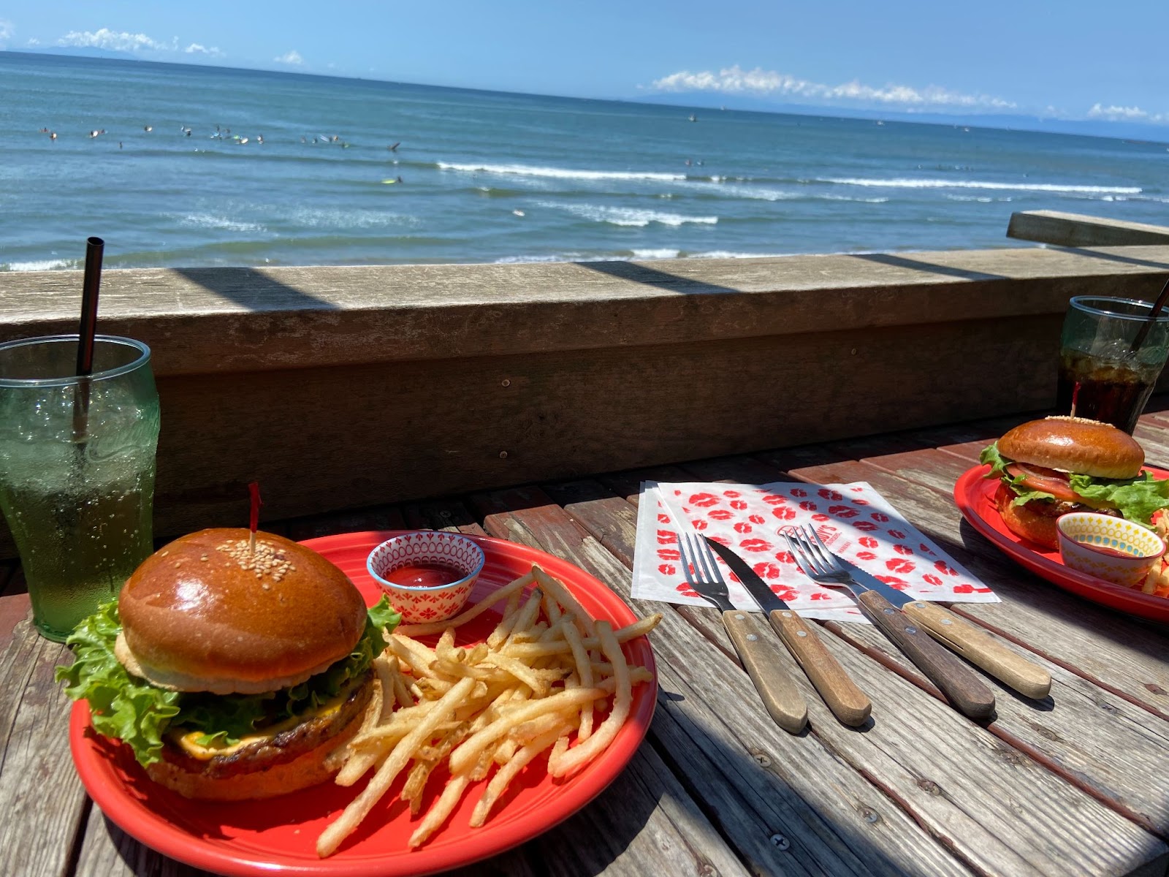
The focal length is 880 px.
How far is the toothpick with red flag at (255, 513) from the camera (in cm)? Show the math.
Endpoints: (252, 481), (253, 554)
True size ≈ 3.4 cm
Apparent size = √((253 - 252)² + (554 - 481)²) = 73 px
Depth = focal length · true size / apparent size = 880 · 3.4 / 73 = 41.0 cm
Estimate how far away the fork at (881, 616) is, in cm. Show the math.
Endpoints: (785, 530), (992, 715)
True size ≈ 17.4 cm
Apparent size = √((992 - 785)² + (715 - 530)²) = 278 px
Depth = focal length · true size / apparent size = 880 · 17.4 / 278 = 55.1 cm
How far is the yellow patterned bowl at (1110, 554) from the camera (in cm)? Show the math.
Endpoints: (1056, 524), (1161, 559)
True size ≈ 7.9 cm
Apparent size = √((1161 - 1056)² + (559 - 524)²) = 111 px
Depth = focal length · true size / apparent size = 880 · 7.9 / 111 = 62.6 cm
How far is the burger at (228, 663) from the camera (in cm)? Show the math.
Endpoints: (101, 605), (329, 777)
True size ≈ 13.1 cm
Apparent size = √((329 - 101)² + (777 - 605)²) = 286 px
Depth = focal length · true size / apparent size = 880 · 13.1 / 286 = 40.3 cm
